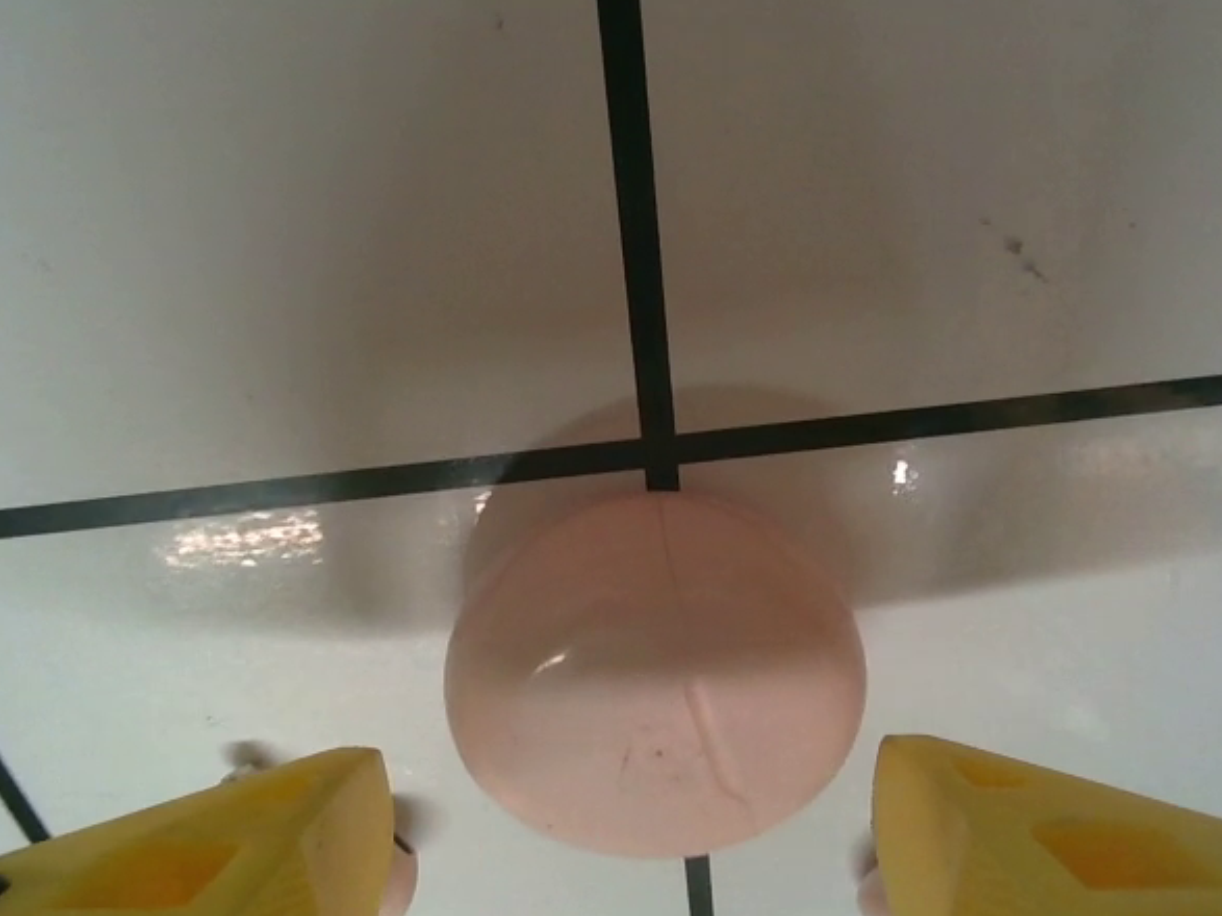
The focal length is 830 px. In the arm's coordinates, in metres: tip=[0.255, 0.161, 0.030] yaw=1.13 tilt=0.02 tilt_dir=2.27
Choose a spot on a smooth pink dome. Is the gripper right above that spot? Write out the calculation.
Smooth pink dome: pixel (654, 673)
Where the gripper would land: (629, 776)
Error right in the image ≈ 0.003 m
Error up in the image ≈ 0.015 m
Image right, in the arm's axes = (cos(yaw), sin(yaw)) = (cos(1.13), sin(1.13)) = (0.427, 0.904)
Image up, in the arm's axes = (-sin(yaw), cos(yaw)) = (-0.904, 0.427)
Move = error right × image right + error up × image up = 0.003 × (0.427, 0.904) + 0.015 × (-0.904, 0.427) = (-0.012, 0.009) m
Goal = tip + move = (0.255, 0.161) + (-0.012, 0.009) = (0.243, 0.170) m
Length of the move = √((-0.012)² + 0.009²) = 0.015 m
Lined up (within 0.02 m)? 0.015 < 0.02, so yes
